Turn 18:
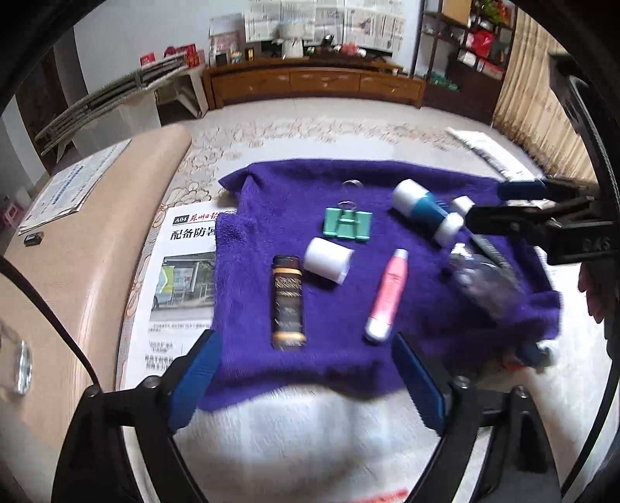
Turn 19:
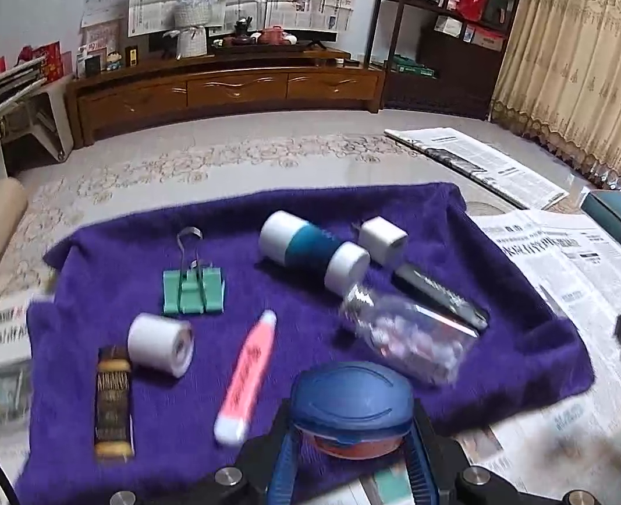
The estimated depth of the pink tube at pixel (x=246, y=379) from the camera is 181 millimetres.
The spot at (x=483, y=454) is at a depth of 162 millimetres.
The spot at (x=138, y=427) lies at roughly 162 millimetres from the camera.
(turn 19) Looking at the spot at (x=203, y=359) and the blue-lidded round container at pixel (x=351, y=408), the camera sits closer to the blue-lidded round container at pixel (x=351, y=408).
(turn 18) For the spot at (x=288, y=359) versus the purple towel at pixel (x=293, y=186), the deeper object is the purple towel at pixel (x=293, y=186).
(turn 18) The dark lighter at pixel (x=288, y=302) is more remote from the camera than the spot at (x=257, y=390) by 25 millimetres.
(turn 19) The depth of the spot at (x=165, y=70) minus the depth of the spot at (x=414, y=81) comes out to -533 millimetres.
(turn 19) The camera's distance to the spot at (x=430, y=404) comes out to 150 millimetres.
